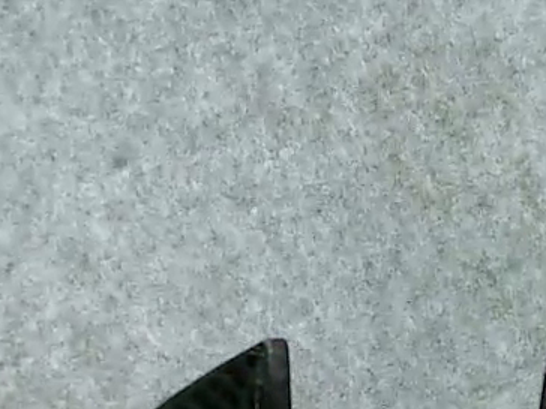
**10 centimeters: is the spot at x=81, y=107 farther than that from the camera?**
Yes

**Say the depth of the spot at x=78, y=246. Use centimetres. A rough figure will do. Digits only.**
26

**What's the distance from my viewpoint to the spot at x=152, y=45, in centimetres? A rough figure will do. Digits only.**
27

**I want to know how far the spot at x=54, y=402 is from the camera. Use centimetres. A rough figure will do. Digits only.**
24

**depth of the spot at x=186, y=345
Use centimetres. A rough figure will do. Digits only.**
25

